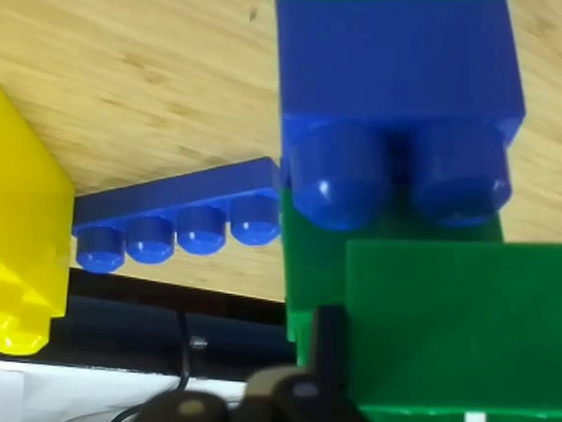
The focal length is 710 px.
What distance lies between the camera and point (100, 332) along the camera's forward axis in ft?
2.133

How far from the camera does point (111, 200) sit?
15.96 inches

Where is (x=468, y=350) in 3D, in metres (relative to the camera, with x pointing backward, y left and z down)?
(-0.147, -0.040, 0.030)

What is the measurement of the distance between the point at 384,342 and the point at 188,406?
52 millimetres

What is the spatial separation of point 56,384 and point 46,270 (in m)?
0.375

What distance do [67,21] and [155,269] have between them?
257 millimetres

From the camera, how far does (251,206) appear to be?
1.235 ft

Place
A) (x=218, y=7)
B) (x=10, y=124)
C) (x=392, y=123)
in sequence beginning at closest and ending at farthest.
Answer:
(x=392, y=123)
(x=218, y=7)
(x=10, y=124)

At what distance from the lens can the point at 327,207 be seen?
0.183m

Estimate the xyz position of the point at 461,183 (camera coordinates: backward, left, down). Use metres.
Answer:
(-0.176, -0.046, -0.007)

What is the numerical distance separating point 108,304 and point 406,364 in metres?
0.539

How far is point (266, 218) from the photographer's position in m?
0.375

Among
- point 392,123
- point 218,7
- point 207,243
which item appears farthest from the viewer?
point 207,243

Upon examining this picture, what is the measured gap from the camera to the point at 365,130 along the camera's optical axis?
184 millimetres

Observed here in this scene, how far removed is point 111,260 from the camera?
409mm

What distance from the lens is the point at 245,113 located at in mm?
344

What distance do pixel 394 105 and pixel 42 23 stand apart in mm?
165

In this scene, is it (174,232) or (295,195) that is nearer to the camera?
(295,195)

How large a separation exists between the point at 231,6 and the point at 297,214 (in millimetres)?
115

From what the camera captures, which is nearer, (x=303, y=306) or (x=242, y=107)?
(x=303, y=306)

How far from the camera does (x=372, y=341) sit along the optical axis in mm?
150

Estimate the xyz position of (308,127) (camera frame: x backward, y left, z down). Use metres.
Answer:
(-0.186, -0.007, -0.022)

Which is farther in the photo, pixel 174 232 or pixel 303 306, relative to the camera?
pixel 174 232
